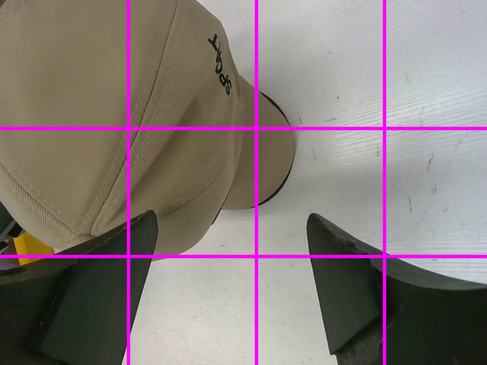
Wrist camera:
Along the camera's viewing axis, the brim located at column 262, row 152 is twenty-seven centimetres out.
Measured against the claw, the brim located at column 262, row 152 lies right.
